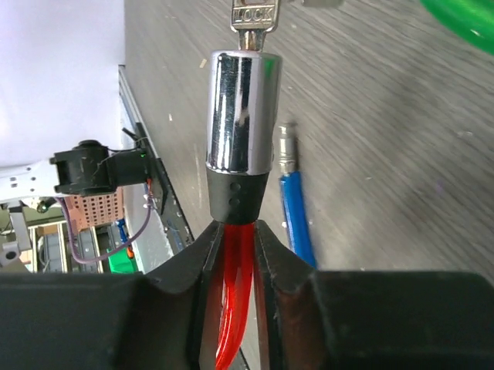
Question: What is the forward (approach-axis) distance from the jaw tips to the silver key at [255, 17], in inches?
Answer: 0.9

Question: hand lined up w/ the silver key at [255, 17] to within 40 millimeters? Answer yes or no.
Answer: no

